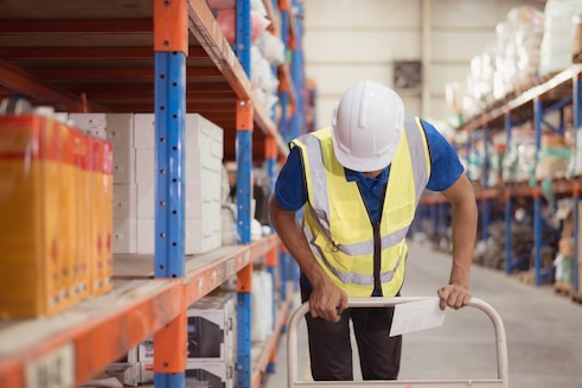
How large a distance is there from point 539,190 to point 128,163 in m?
10.2

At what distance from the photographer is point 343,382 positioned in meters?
2.37

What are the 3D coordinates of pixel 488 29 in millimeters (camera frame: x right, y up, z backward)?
(6458, 5373, -25299)

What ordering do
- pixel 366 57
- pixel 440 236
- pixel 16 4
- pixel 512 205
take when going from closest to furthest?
pixel 16 4
pixel 512 205
pixel 440 236
pixel 366 57

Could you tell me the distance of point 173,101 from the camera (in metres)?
2.09

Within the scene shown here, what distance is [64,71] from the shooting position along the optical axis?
3.83m

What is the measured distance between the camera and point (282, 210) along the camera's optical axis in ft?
9.94

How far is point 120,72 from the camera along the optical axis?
3891 millimetres

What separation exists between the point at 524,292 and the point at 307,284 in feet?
29.3

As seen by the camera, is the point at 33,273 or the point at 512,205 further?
the point at 512,205

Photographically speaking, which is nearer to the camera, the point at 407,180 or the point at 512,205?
the point at 407,180

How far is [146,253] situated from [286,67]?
16.0 ft

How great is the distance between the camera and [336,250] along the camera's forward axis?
2.98 meters

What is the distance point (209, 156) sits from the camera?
3.29 m

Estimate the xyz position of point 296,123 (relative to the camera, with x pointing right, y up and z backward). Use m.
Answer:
(0.09, 1.01, -11.23)

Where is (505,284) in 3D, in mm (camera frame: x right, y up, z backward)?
(3467, -1455, -12440)

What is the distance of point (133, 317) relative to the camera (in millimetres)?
1528

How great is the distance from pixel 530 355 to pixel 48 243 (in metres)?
5.99

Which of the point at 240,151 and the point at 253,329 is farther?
the point at 253,329

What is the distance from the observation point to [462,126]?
1737cm

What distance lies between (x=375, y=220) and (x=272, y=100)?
3156 mm

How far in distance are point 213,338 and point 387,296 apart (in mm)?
1025

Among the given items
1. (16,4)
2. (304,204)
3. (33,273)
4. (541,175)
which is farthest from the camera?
(541,175)
